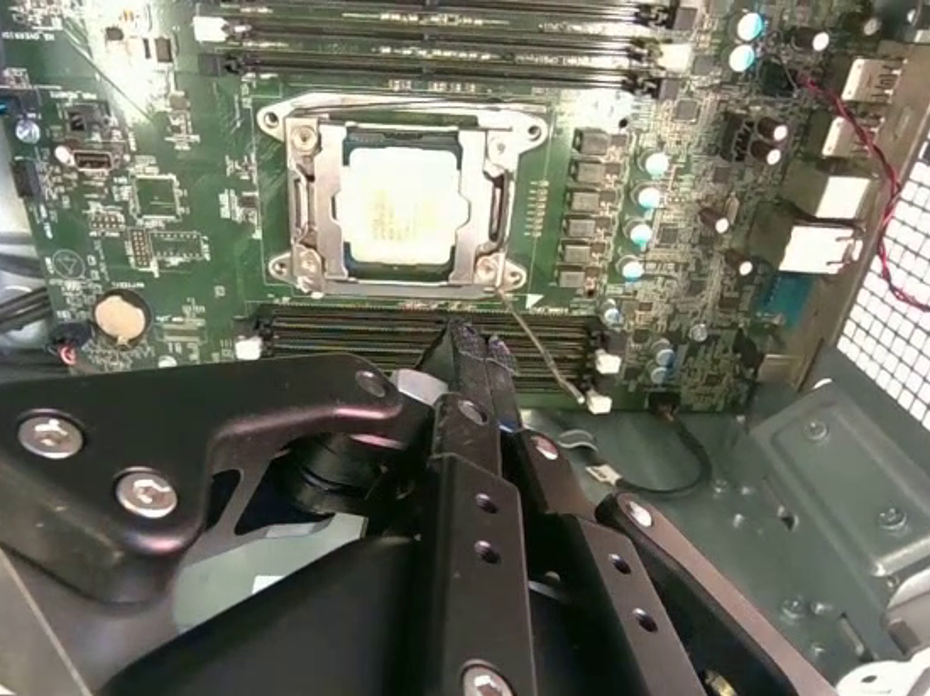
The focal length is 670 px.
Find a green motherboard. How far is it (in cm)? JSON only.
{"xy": [259, 178], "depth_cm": 24.8}
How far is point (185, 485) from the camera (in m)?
0.073
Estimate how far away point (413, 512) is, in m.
0.100
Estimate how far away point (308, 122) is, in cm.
23.3
